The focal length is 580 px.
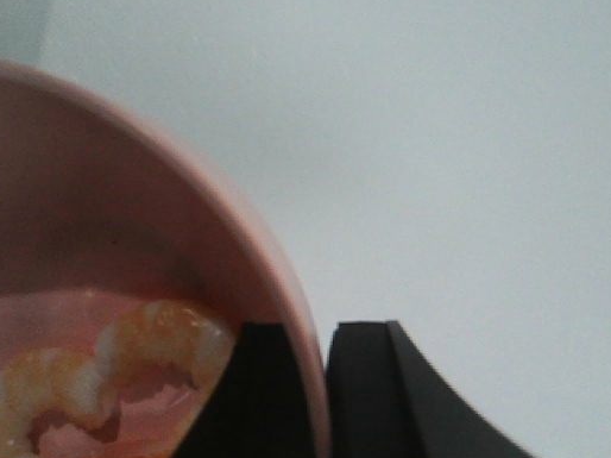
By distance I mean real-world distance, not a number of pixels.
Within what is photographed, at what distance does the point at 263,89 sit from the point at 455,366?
0.505 ft

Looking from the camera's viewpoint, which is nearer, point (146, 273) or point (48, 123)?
point (48, 123)

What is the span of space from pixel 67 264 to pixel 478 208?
7.35 inches

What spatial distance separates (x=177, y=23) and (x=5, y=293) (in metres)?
0.140

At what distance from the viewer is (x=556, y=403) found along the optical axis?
0.283 metres

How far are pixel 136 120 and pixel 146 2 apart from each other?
53mm

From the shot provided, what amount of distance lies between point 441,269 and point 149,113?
0.148m

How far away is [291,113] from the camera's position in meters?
0.259

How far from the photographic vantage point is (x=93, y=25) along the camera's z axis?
0.244 metres

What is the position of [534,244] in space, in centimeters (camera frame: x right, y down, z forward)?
(10.9, 0.7, 28.0)

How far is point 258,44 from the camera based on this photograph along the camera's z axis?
0.841 ft

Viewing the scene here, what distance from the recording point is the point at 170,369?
15.7 cm

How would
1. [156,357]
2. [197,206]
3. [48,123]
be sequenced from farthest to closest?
[197,206], [156,357], [48,123]

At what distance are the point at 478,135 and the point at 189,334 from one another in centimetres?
17.8

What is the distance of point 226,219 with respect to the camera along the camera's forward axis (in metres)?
0.230

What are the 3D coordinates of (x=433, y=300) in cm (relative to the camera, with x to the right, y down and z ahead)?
(5.9, 3.3, 27.2)

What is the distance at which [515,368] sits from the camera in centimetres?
27.9

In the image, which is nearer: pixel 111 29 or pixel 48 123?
pixel 48 123

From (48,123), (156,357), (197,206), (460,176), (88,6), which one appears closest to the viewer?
(48,123)

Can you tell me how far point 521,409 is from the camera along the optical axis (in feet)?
0.916

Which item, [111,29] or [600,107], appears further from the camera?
[600,107]

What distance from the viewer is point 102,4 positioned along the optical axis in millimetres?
245

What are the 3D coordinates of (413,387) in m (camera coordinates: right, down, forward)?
(0.015, 0.023, 0.085)
